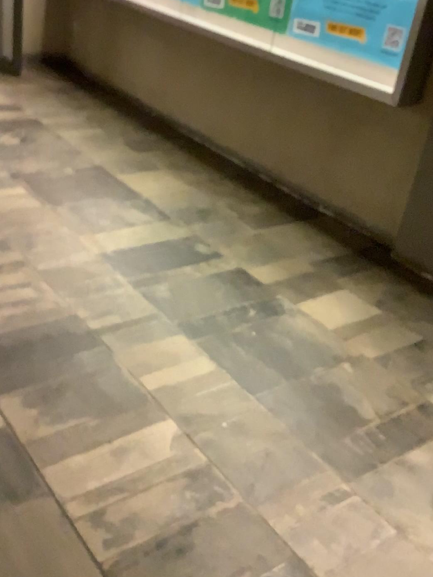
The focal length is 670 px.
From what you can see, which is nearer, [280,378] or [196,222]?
[280,378]

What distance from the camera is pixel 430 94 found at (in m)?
3.11

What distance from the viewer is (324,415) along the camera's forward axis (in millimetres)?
2278

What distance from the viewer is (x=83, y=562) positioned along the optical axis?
1.65 meters

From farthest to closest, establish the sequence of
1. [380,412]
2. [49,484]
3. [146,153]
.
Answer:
1. [146,153]
2. [380,412]
3. [49,484]

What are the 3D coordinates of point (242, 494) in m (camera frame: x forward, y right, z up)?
(1.93, 0.07, -0.58)

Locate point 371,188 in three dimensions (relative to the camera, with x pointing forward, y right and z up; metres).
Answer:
(3.58, 0.82, 0.54)

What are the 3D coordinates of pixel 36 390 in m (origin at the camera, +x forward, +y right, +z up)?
(2.14, -0.57, -0.33)

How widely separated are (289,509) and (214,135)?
310 cm

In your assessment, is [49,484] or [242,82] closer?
[49,484]

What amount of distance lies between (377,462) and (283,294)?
3.17 feet

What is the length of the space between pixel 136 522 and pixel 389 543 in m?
0.68

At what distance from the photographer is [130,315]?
102 inches

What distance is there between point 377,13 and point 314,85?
0.57m

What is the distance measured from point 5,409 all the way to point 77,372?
0.96 feet

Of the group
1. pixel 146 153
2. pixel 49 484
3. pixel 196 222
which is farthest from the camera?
pixel 146 153

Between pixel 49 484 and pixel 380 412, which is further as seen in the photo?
pixel 380 412

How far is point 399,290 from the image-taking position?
3.15 meters

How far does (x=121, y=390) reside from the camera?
2.20 m

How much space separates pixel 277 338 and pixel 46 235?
115 centimetres

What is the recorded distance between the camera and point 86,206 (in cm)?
331

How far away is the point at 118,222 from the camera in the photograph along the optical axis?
3.21 m

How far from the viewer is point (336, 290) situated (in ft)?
9.95
